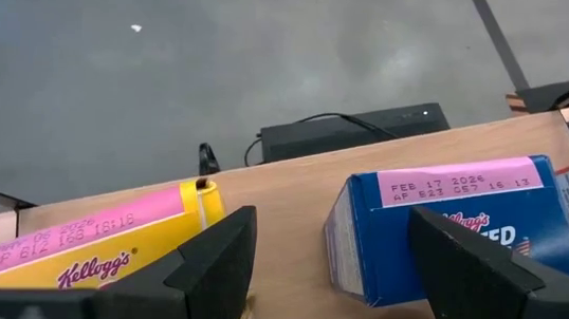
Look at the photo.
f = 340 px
Q: How far is the blue box seen at <462, 208> away from pixel <409, 45>, in meters?
A: Approx. 1.58 meters.
Q: Guess how far the blue box seen at <462, 208> is from the lens. (in meters)
A: Approx. 0.11 meters.
Q: Can you tell how far pixel <409, 45> is from the camera, in meters?
A: Approx. 1.51 meters.
Q: Say how far the yellow box seen at <81, 246> is from pixel <31, 13>. (in meters)
A: Approx. 1.83 meters.
Q: Depth to the yellow box seen at <81, 246>, please. (in meters)
A: Approx. 0.10 meters.
Q: How far is pixel <150, 251> from where the picture was taken, in meters?
A: Approx. 0.10 meters.
